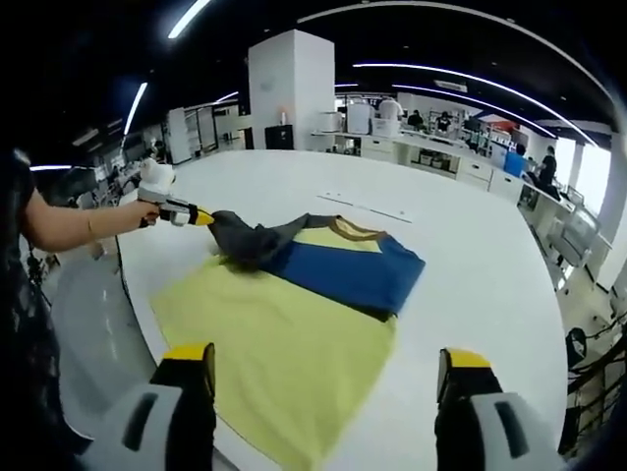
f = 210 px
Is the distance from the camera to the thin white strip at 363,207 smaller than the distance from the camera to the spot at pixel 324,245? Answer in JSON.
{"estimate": false}
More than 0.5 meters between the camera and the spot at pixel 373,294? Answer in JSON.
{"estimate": false}
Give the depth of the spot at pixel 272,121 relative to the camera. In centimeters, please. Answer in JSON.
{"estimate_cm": 269}
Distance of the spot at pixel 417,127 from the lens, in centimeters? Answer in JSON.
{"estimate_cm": 449}
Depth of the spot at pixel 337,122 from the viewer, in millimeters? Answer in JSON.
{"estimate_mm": 2466}
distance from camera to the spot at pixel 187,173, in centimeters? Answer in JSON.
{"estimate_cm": 118}
